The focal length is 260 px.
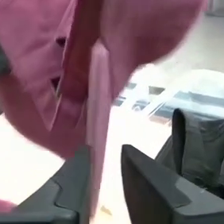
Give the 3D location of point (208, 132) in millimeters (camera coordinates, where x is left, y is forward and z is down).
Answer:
(-141, 397, 30)

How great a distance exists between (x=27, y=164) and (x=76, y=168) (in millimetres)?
481

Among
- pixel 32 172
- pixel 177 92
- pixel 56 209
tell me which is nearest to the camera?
pixel 56 209

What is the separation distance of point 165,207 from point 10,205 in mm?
425

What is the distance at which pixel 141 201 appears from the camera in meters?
0.085

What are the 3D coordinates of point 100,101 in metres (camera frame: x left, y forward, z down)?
(0.005, 0.108, -0.004)

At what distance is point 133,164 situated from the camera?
9.0 centimetres

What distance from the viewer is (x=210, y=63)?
2.298 meters

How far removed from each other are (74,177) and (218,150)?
1.128 feet

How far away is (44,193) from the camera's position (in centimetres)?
6.4

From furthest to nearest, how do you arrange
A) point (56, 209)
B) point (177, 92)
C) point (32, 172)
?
1. point (32, 172)
2. point (177, 92)
3. point (56, 209)

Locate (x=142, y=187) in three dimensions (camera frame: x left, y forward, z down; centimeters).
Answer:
(-0.9, 8.3, 2.4)

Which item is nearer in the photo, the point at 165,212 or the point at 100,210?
the point at 165,212

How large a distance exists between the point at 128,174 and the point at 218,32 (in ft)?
9.639

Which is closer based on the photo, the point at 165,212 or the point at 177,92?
the point at 165,212

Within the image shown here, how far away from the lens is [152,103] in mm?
364

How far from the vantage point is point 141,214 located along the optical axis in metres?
0.085

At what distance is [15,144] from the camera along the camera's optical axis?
1.888 ft

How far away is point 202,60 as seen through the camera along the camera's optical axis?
235.3cm

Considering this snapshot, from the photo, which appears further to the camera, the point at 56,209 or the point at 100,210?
the point at 100,210

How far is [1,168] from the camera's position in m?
0.525

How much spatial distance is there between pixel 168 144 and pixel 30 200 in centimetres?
33.3
